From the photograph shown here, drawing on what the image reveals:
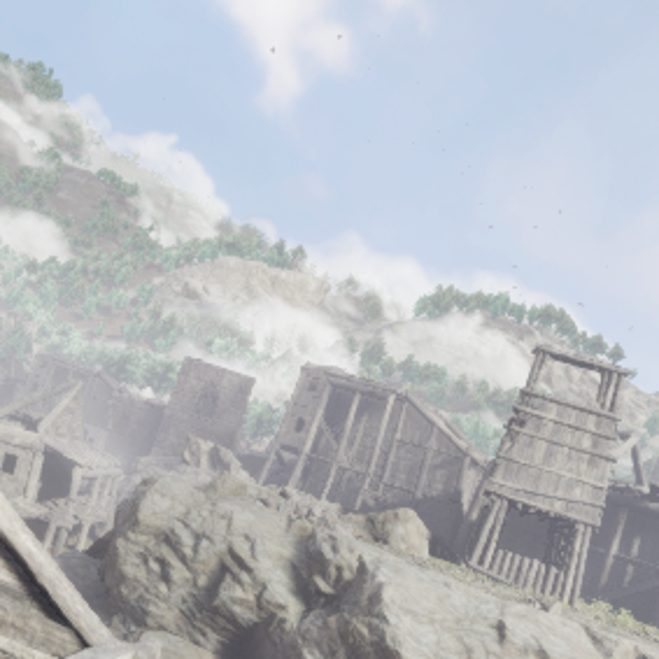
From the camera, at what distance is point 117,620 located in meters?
19.5

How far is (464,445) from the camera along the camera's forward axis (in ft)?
151

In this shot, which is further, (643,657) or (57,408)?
(57,408)

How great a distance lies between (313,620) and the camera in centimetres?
1787

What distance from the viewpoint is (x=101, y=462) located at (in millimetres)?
37999

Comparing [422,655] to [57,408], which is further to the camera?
[57,408]

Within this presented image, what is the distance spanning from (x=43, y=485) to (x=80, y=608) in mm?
27883

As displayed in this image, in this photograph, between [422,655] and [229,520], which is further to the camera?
[229,520]

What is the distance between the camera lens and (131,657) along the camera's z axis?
32.6ft

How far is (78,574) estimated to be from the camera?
847 inches

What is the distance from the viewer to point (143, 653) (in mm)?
10513

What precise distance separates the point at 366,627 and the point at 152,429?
46883 mm

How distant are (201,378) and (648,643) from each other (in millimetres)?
44271

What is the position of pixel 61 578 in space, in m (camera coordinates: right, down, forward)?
(-3.83, 3.60, 10.12)

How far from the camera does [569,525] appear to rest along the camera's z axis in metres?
26.2

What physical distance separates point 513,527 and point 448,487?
10251 millimetres

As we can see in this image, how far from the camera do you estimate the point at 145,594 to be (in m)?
19.3

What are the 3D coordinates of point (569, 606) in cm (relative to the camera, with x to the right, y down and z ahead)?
(727, 869, 2295)

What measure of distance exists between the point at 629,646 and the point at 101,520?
28.7m

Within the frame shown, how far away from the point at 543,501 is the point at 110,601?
1459 cm

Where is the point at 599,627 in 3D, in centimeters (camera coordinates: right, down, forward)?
(757, 862, 2122)

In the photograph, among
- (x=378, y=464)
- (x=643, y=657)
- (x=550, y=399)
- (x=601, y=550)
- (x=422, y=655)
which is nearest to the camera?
(x=422, y=655)

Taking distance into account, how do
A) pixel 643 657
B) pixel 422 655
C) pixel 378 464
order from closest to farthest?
1. pixel 422 655
2. pixel 643 657
3. pixel 378 464
